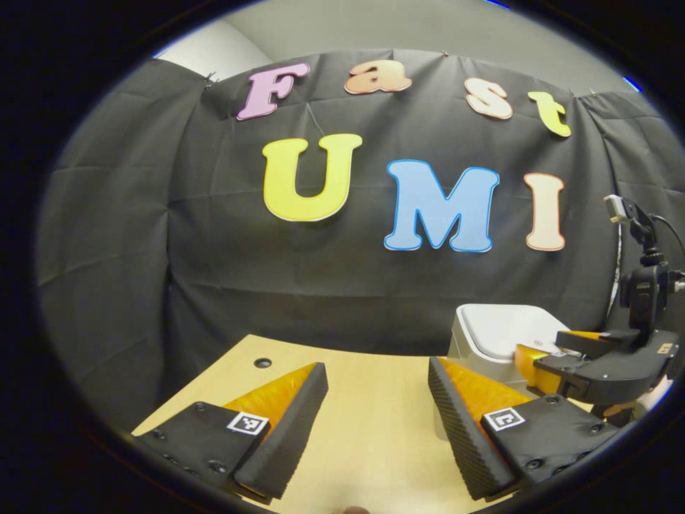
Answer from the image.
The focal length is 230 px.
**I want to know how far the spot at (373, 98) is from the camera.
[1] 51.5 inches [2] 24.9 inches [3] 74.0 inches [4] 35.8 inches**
[2]

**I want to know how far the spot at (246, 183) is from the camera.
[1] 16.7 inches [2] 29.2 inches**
[2]

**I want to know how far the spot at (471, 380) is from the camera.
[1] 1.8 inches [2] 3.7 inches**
[2]

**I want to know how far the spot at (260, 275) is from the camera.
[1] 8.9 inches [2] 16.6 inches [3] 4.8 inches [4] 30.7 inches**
[4]

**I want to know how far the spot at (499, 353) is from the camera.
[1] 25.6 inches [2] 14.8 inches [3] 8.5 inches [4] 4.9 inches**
[3]

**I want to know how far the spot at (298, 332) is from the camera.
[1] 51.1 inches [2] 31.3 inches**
[2]

